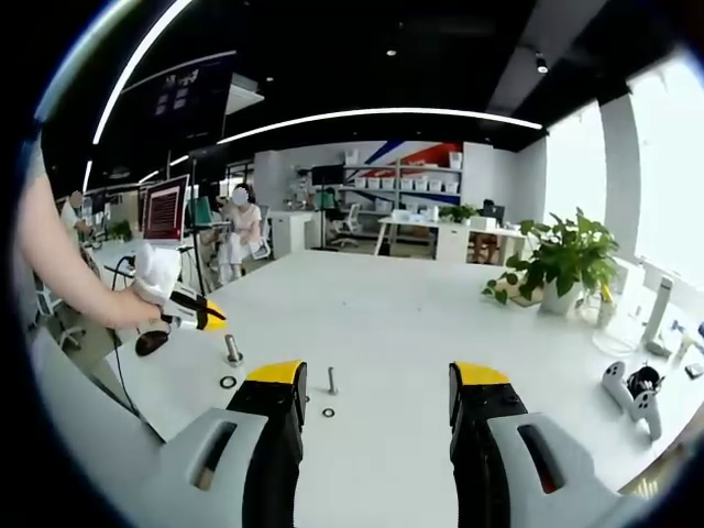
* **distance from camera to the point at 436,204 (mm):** 5206
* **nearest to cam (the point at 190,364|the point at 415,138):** point at 190,364
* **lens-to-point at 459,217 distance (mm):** 3282
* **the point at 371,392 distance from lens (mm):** 353
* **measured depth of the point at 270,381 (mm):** 81
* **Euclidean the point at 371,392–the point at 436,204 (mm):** 5319
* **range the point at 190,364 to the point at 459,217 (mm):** 3504
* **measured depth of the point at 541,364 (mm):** 377
